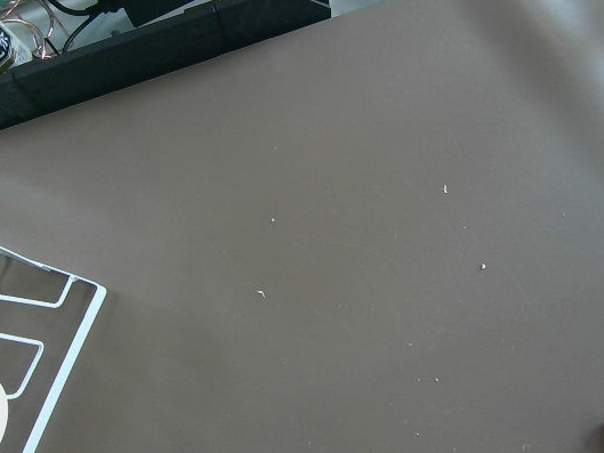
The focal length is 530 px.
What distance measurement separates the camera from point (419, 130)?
463mm

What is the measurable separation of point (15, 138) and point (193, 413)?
0.989 feet

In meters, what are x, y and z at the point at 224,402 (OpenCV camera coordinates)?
(-0.058, 0.132, 0.401)

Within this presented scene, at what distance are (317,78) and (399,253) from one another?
0.181 meters

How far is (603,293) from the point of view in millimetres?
407

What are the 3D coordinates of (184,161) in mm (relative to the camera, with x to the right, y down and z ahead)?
(-104, -58, 470)

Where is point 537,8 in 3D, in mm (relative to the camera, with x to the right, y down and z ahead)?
(221, -205, 496)

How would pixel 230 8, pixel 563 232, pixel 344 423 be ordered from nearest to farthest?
pixel 344 423, pixel 563 232, pixel 230 8

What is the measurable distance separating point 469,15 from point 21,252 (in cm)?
45.7

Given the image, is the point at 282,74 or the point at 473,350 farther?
the point at 282,74

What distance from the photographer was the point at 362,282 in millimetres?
423

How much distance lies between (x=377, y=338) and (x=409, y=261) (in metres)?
0.067

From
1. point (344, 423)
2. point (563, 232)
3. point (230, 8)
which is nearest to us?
point (344, 423)

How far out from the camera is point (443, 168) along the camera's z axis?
1.478 feet

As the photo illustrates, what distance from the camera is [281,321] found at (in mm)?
418

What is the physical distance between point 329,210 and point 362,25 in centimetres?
19.0

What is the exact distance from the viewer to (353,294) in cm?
42.1

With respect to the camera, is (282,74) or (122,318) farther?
(282,74)

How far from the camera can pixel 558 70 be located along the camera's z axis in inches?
18.63

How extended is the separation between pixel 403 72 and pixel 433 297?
0.683ft

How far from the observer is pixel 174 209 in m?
0.456

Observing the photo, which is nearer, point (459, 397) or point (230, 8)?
point (459, 397)

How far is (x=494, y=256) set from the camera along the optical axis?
42.2 cm
